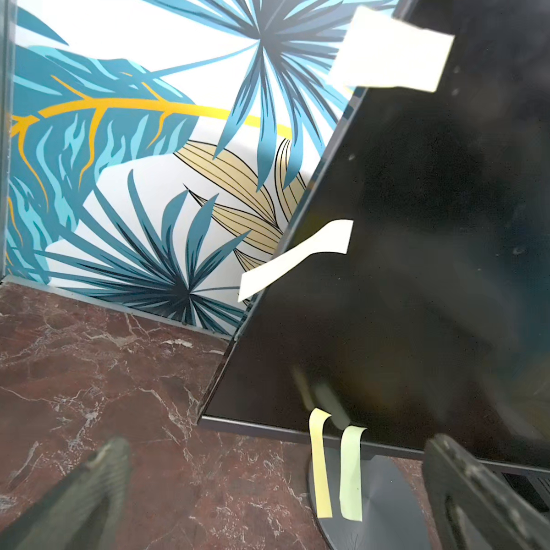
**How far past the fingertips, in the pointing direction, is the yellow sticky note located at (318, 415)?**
About 12.5 cm, forward only.

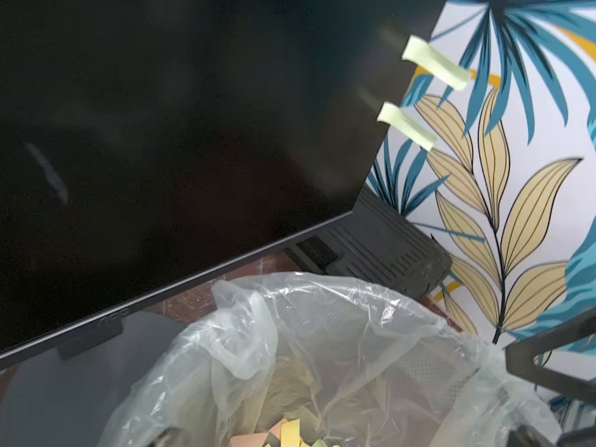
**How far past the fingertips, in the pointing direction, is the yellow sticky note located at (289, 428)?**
About 16.6 cm, forward only.

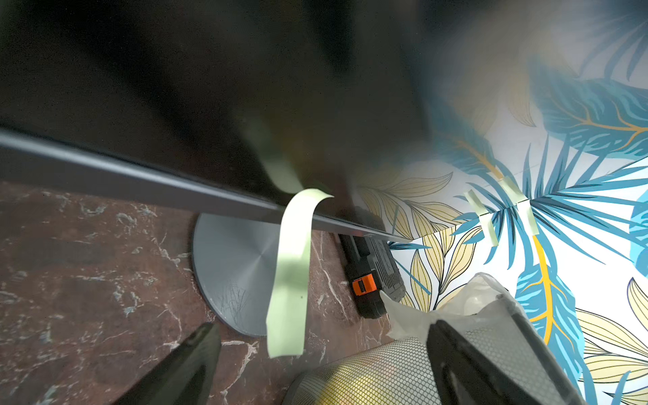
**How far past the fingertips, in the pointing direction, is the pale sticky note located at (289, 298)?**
About 0.7 cm, forward only.

